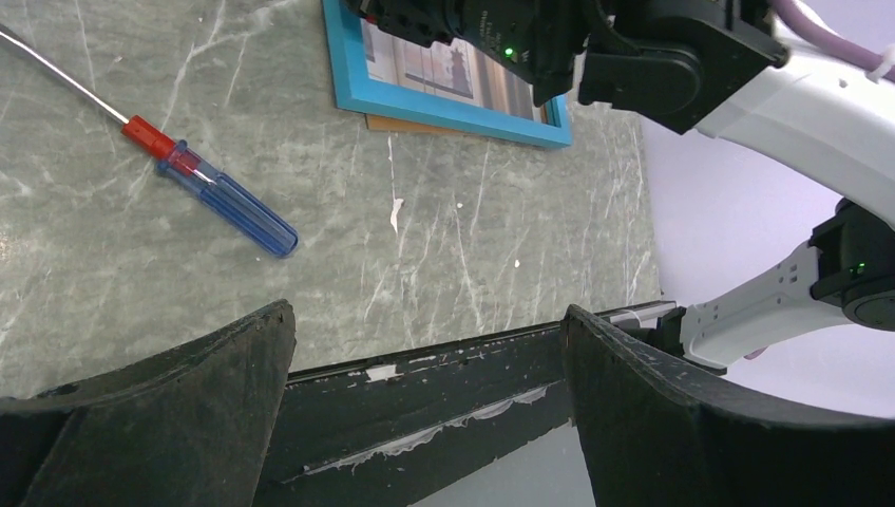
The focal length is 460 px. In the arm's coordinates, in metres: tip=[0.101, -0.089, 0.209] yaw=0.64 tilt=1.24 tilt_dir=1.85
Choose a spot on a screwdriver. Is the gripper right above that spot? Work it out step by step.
Screwdriver: pixel (222, 194)
Going straight down, the gripper lands at: (208, 323)
Gap right in the picture: about -0.006 m (measured in the arm's xy plane; from this camera angle, the point appears right of the landing spot)
Gap up in the picture: about 0.079 m
Picture right, in the arm's axes = (cos(yaw), sin(yaw)) = (cos(0.64), sin(0.64)) = (0.802, 0.597)
Picture up, in the arm's axes = (-sin(yaw), cos(yaw)) = (-0.597, 0.802)
Move = gap right * picture right + gap up * picture up = -0.006 * (0.802, 0.597) + 0.079 * (-0.597, 0.802) = (-0.052, 0.060) m
Target = tip + move = (0.101, -0.089) + (-0.052, 0.060) = (0.049, -0.029) m
Distance to move = sqrt((-0.052)^2 + 0.060^2) = 0.079 m
Lined up (within 0.02 m)? 0.079 >= 0.02, so no
